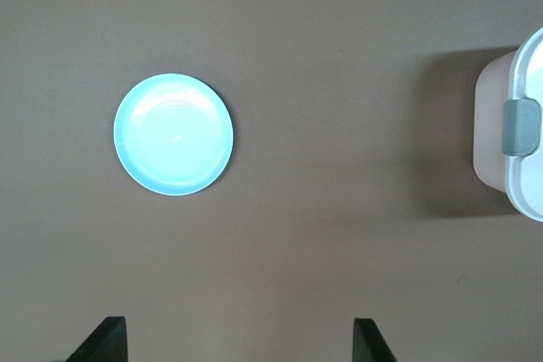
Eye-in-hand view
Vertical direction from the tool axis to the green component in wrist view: Up.
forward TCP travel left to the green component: 28.3 cm.
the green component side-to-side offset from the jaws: Right: 30.4 cm.
